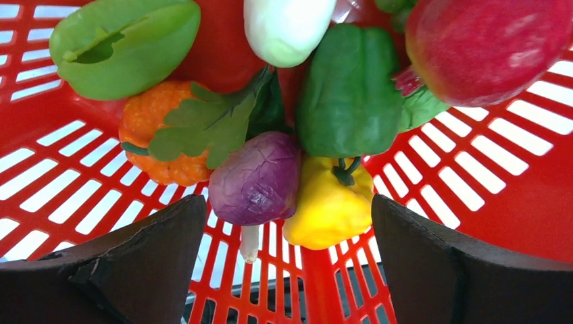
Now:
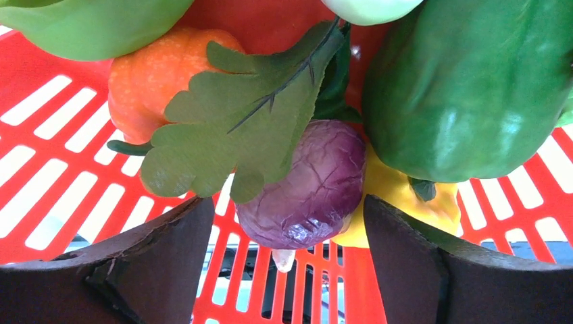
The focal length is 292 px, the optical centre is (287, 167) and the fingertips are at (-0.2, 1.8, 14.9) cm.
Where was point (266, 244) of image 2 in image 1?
[232, 210]
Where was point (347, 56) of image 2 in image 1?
[279, 89]
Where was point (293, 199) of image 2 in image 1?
[247, 170]
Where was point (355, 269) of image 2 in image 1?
[313, 273]
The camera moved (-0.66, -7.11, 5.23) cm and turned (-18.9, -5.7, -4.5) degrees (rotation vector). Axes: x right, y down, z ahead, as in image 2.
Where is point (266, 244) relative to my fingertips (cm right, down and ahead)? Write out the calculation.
Same point in image 1: (232, 210)
Lens distortion: small
Corrected for the turn = (232, 210) rotated by (18.9, 5.7, 4.5) degrees = (262, 110)
Shift in y = 110 − 244 = -134 px
Pixels from centre = 110 − 167 = -57 px
Depth = (focal length × move down − pixels from centre × move ahead) ÷ shift = (292 × (-7.11) − (-57) × 5.23) ÷ (-134) = (-2076.12 − (-298.11)) ÷ (-134) = -1778.01 ÷ (-134) = 13.3 cm
Right of the camera = (x − centre x) × depth ÷ focal length = (266 − 287) × 13.3 ÷ 292 = -1.0 cm
Down from the camera = (y − centre y) × depth ÷ focal length = (244 − 167) × 13.3 ÷ 292 = 3.5 cm
Offset = (right, down, depth) − fingertips = (-1.0, 3.5, 13.3) − (-0.2, 1.8, 14.9) = (-0.8, 1.7, -1.6) cm
Is that point where the fingertips would close? yes
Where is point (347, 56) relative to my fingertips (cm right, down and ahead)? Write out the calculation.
Same point in image 1: (279, 89)
Lens distortion: small
Corrected for the turn = (279, 89) rotated by (18.9, 5.7, 4.5) degrees = (321, -29)
Shift in y = -29 − 56 = -85 px
Pixels from centre = -29 − 167 = -196 px
Depth = (focal length × move down − pixels from centre × move ahead) ÷ shift = (292 × (-7.11) − (-196) × 5.23) ÷ (-85) = (-2076.12 − (-1025.08)) ÷ (-85) = -1051.04 ÷ (-85) = 12.4 cm
Right of the camera = (x − centre x) × depth ÷ focal length = (347 − 287) × 12.4 ÷ 292 = 2.5 cm
Down from the camera = (y − centre y) × depth ÷ focal length = (56 − 167) × 12.4 ÷ 292 = -4.7 cm
Offset = (right, down, depth) − fingertips = (2.5, -4.7, 12.4) − (-0.2, 1.8, 14.9) = (2.7, -6.5, -2.5) cm
Is that point where the fingertips would close? no
